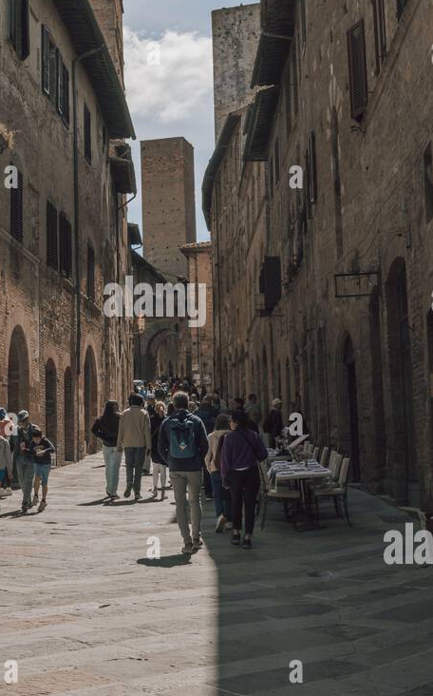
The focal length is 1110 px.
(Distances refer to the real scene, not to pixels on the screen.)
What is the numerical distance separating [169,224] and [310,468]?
47672mm

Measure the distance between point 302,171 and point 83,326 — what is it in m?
7.62

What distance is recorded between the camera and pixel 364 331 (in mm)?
15884

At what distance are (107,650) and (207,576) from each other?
9.29 ft

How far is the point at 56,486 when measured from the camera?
18740 millimetres

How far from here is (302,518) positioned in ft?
42.6

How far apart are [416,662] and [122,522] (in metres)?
7.45

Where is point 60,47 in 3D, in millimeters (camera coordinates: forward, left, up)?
(24457, 3478, 6694)

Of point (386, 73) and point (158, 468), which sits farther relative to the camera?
point (158, 468)

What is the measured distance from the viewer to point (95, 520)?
13.2m

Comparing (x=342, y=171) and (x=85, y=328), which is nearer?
(x=342, y=171)

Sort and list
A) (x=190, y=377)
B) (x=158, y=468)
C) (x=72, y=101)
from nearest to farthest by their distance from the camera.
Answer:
(x=158, y=468)
(x=72, y=101)
(x=190, y=377)

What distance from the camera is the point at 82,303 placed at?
26.9 meters

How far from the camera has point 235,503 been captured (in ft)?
36.2

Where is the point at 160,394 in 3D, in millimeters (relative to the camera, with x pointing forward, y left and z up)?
(30806, 1579, -1283)

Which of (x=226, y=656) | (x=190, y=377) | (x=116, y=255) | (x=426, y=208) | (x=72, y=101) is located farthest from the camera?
(x=190, y=377)

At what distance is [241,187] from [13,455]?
2388 cm

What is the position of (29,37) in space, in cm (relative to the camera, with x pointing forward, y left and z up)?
(2096, 357, 593)

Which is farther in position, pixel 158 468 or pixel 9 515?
pixel 158 468

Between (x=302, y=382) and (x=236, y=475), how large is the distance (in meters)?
12.7

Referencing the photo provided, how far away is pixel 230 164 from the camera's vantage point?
1731 inches

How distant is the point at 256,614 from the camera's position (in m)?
7.29

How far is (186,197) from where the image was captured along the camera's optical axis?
60051mm
